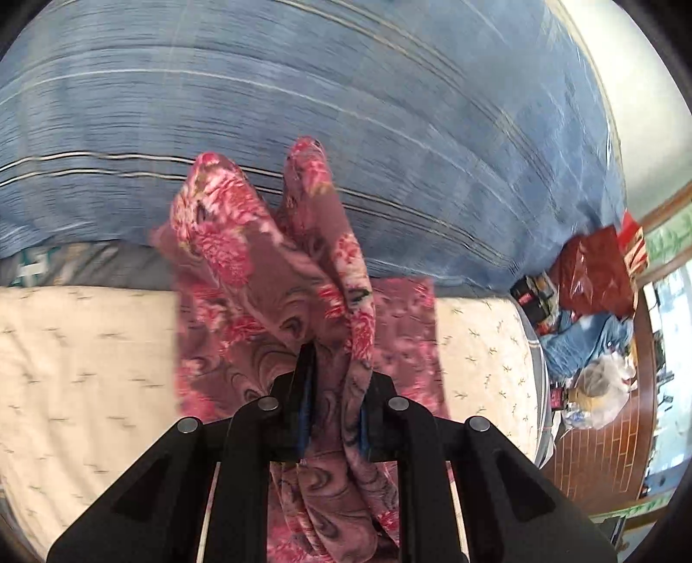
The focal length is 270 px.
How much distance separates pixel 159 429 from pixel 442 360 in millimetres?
326

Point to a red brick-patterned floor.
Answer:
(601, 454)

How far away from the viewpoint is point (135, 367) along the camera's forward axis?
16.5 centimetres

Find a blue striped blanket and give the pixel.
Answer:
[346, 108]

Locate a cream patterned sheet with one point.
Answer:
(78, 359)

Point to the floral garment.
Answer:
[277,277]

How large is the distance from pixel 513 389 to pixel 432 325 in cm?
21.9

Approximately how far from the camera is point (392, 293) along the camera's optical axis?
0.312m

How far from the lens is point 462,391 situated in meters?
0.316

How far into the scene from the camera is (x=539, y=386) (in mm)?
398

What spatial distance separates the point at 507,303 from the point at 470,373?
0.605ft

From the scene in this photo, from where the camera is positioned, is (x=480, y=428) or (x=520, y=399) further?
(x=520, y=399)

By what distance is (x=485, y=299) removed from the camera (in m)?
0.405

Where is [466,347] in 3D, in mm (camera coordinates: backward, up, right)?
(-346, -88, 182)

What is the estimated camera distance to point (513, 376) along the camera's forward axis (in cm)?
36.8

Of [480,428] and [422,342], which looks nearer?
[480,428]

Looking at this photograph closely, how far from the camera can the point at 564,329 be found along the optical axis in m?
0.477

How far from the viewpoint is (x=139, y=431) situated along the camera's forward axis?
148 millimetres

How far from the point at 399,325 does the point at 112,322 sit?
11.80 inches

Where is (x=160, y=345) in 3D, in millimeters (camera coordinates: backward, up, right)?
(-182, -49, -150)

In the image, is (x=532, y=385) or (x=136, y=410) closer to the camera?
(x=136, y=410)
